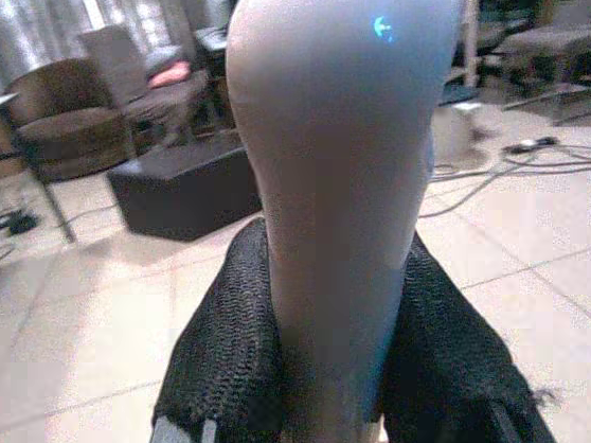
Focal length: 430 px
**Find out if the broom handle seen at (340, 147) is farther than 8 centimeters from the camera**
no

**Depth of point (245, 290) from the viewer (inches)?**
around 2.5 inches

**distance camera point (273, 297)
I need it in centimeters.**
around 6.2 centimeters

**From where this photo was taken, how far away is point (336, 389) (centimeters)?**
around 6.6 centimeters

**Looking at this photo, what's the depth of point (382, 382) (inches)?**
around 2.6 inches

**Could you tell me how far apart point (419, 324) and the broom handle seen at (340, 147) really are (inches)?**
around 1.1 inches

